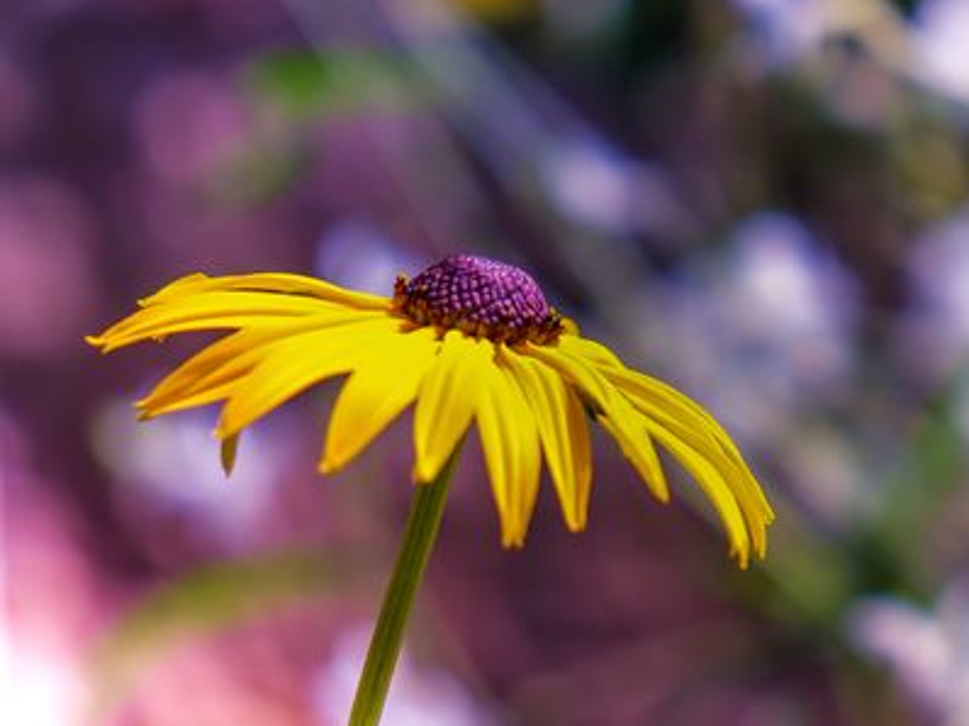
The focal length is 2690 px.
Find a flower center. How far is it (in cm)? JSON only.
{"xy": [478, 300], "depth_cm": 30.5}
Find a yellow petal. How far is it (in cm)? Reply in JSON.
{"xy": [215, 315], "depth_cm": 29.6}
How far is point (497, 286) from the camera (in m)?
0.307
